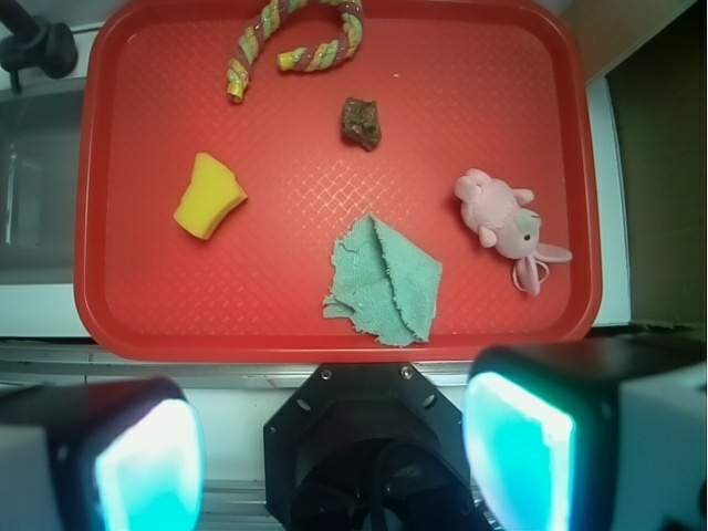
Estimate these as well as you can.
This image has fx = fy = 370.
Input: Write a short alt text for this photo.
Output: A red tray holding a plush bunny, a cloth, a rope, a yellow sponge and a small rock, seen from above a gripper.
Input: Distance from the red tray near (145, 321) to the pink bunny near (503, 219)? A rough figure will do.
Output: Around 30 cm.
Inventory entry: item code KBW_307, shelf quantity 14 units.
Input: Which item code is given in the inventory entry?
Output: KBW_307
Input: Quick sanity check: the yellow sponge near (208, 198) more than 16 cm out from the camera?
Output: Yes.
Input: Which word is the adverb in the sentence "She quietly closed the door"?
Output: The adverb is "quietly".
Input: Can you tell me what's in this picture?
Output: Five small items, including a pink stuffed bunny and a twisted rope, are spread out on a red tray in front of a black gripper with glowing blue-green fingers.
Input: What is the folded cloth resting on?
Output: The folded cloth is resting on the red tray.
